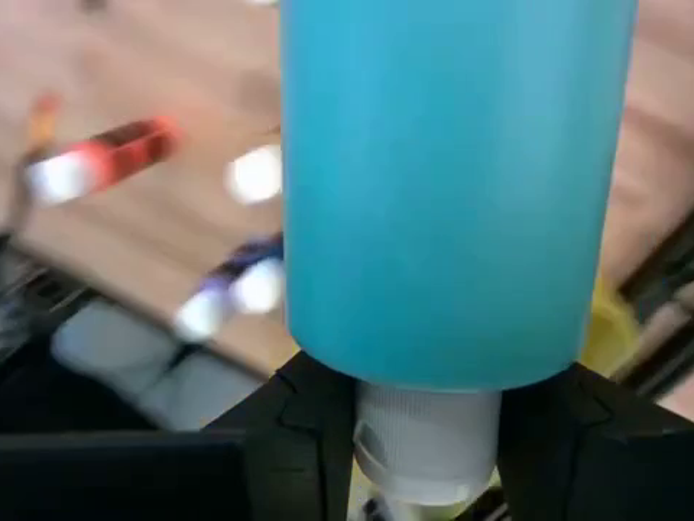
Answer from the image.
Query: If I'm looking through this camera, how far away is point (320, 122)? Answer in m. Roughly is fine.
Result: 0.07
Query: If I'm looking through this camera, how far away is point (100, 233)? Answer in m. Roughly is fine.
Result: 0.45
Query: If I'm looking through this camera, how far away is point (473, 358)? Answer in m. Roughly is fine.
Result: 0.07
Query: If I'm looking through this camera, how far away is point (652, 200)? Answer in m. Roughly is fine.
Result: 0.28
